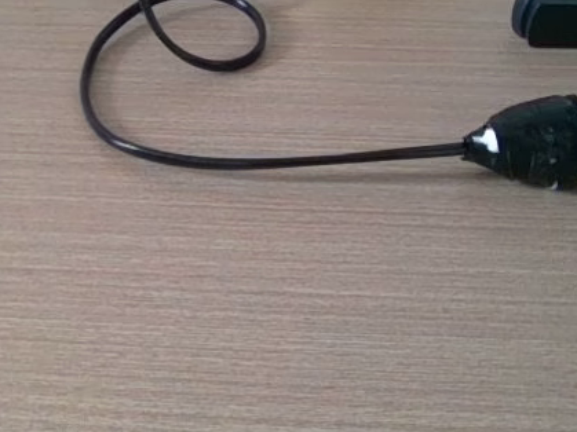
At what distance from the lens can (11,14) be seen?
1.261 feet

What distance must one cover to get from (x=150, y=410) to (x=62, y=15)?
216 mm

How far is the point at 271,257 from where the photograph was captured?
0.909 feet

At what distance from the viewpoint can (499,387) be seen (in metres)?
0.24

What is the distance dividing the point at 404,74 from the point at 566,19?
73mm

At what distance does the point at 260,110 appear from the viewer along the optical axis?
33.5 centimetres

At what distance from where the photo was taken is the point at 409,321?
0.853 feet

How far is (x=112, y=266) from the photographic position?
0.886ft

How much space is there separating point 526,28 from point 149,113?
16.1 cm

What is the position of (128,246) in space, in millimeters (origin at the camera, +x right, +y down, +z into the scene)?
(-51, 10, 277)

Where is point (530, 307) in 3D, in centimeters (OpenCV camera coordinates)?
(7.0, 2.7, 26.7)

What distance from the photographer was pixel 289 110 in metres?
0.34

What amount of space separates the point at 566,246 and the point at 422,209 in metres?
0.05

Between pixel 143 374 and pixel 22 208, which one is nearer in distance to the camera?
pixel 143 374

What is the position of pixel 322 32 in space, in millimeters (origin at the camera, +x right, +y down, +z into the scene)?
(13, -78, 378)

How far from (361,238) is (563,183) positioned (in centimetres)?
7.8

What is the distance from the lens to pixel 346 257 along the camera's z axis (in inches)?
10.98

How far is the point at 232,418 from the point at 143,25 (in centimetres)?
20.6

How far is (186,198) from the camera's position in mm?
295
